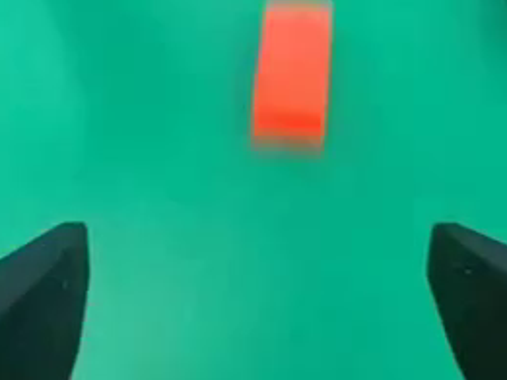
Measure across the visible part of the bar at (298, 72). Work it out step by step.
Physical size ≈ 3.2 cm
Edges: (257, 69), (329, 75)
Size in the image = sqrt((329 - 257)^2 + (75 - 69)^2) = 72 px
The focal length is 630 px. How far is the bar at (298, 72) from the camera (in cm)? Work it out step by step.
Distance = focal length * physical size / size in the image = 630 * 3.2 / 72 = 28.0 cm
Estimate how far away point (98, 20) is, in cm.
32.6
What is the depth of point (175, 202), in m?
0.285
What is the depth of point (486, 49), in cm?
31.1
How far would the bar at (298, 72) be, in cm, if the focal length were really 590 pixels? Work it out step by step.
Distance = focal length * physical size / size in the image = 590 * 3.2 / 72 = 26.2 cm
